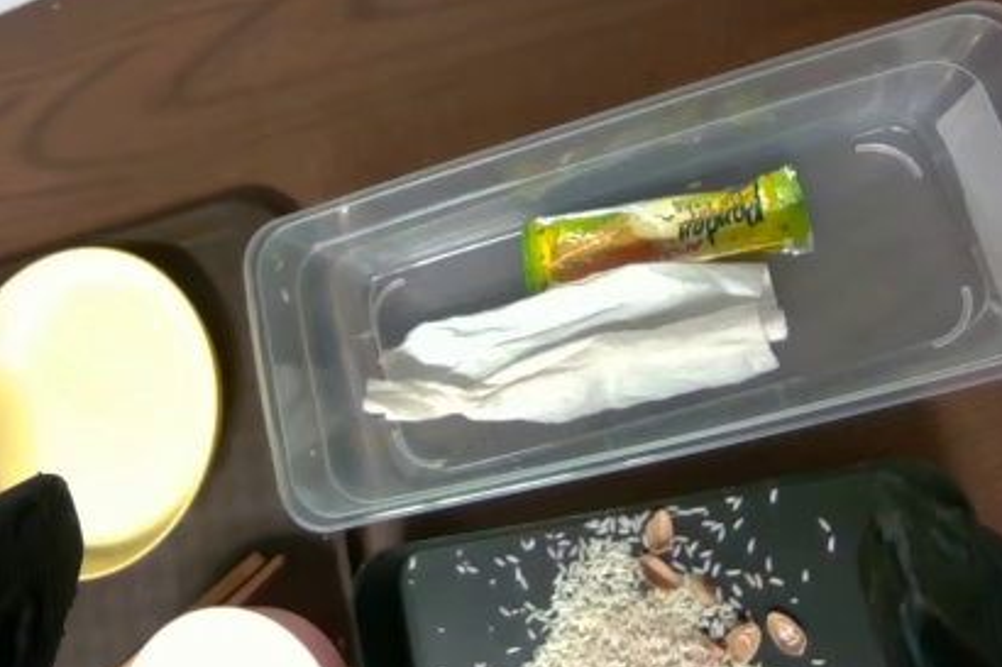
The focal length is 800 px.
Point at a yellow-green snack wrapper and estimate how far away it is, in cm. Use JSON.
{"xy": [746, 221], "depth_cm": 36.3}
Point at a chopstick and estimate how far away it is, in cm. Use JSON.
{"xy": [248, 577], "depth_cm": 42.2}
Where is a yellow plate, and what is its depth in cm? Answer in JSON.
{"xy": [84, 397], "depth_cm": 46.9}
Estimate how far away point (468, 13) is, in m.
0.45
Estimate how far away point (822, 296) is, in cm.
37.0
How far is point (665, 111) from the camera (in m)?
0.35
